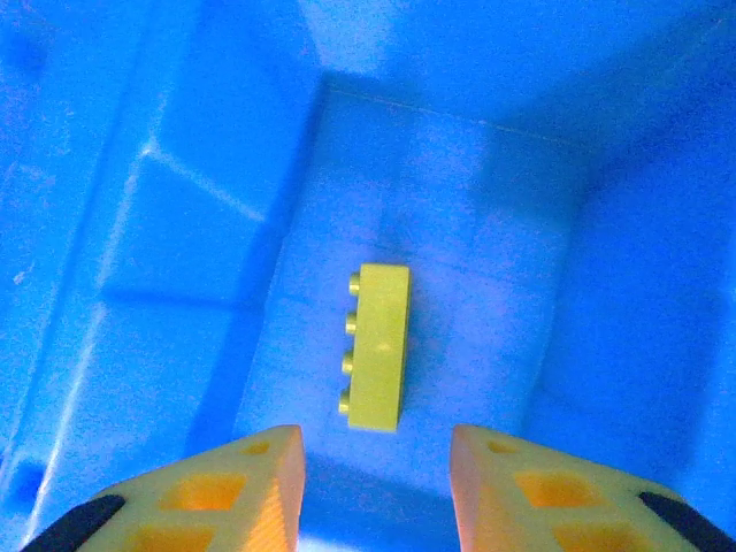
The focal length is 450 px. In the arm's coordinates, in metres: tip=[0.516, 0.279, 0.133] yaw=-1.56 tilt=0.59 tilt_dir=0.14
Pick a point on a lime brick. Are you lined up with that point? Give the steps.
Lime brick: pixel (380, 346)
Going straight down, the gripper lands at: (394, 396)
Offset right in the image ≈ -0.005 m
Offset up in the image ≈ 0.019 m
Image right, in the arm's axes = (cos(yaw), sin(yaw)) = (cos(-1.56), sin(-1.56)) = (0.011, -1.000)
Image up, in the arm's axes = (-sin(yaw), cos(yaw)) = (1.000, 0.011)
Move = offset right · image right + offset up · image up = -0.005 · (0.011, -1.000) + 0.019 · (1.000, 0.011) = (0.019, 0.005) m
Target = tip + move = (0.516, 0.279) + (0.019, 0.005) = (0.535, 0.284) m
Distance to move = √(0.019² + 0.005²) = 0.01965 m
Lined up (within 0.02 m)? 0.01965 < 0.02, so yes
